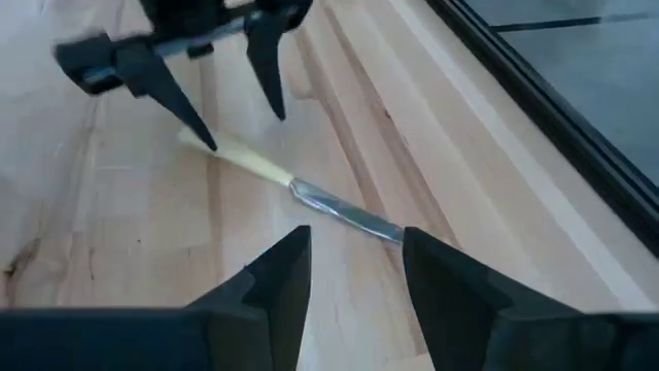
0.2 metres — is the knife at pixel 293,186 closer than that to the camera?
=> No
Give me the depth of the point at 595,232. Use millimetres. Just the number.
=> 255
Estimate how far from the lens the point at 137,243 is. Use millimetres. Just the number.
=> 230
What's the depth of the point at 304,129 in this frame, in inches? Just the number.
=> 12
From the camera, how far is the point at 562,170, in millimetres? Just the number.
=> 292
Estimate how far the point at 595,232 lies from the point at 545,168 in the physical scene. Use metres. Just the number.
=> 0.06
